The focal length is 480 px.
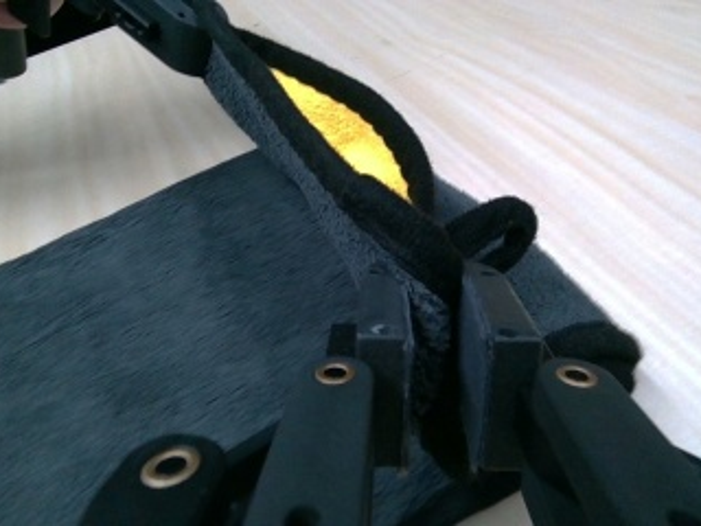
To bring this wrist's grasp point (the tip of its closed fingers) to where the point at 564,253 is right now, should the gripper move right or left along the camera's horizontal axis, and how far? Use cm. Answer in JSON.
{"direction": "right", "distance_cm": 6.5}

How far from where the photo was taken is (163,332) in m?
0.189

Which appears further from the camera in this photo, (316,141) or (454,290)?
(316,141)

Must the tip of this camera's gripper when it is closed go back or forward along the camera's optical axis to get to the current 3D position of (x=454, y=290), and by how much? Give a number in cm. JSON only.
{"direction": "back", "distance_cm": 1.7}

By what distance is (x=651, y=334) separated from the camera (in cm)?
14.9

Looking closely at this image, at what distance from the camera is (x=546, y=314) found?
0.436ft

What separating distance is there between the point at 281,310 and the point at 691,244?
155 mm

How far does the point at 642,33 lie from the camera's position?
26.0 centimetres

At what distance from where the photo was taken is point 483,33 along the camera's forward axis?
0.967 ft

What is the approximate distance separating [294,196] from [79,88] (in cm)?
24.0

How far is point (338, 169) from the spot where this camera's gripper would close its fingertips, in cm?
3.6

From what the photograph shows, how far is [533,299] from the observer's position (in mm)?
129

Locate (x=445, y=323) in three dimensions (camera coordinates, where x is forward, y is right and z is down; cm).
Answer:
(9.3, 1.9, 1.2)

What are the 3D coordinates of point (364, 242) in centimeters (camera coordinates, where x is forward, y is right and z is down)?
(10.8, 0.3, -0.5)

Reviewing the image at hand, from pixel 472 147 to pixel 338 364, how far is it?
18.1 cm

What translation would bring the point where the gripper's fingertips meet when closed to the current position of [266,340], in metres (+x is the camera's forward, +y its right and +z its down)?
(0.065, -0.046, 0.020)

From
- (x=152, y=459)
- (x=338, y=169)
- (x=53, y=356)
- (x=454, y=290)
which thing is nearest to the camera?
(x=152, y=459)

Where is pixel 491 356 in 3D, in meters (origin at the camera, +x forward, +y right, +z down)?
(0.069, 0.021, 0.014)

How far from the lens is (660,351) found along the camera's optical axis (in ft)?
0.474

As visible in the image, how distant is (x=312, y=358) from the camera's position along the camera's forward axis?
16.7cm

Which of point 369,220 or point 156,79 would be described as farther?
point 156,79

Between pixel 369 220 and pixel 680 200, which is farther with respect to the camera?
pixel 680 200

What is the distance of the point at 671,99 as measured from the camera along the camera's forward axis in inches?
8.64

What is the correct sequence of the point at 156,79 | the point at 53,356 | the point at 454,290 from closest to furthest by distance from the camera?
1. the point at 454,290
2. the point at 53,356
3. the point at 156,79

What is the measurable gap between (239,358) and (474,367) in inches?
4.47

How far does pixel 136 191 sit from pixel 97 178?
35mm

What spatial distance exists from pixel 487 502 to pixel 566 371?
6.1 centimetres
